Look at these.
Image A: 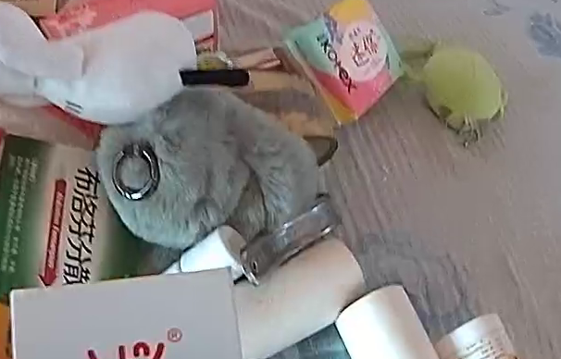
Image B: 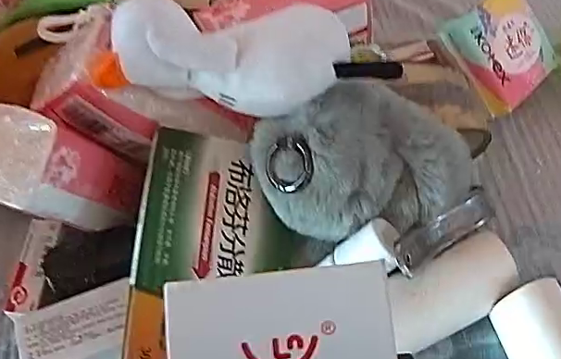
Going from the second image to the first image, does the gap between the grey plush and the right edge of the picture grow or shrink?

Grow.

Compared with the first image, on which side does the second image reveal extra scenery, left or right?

Left.

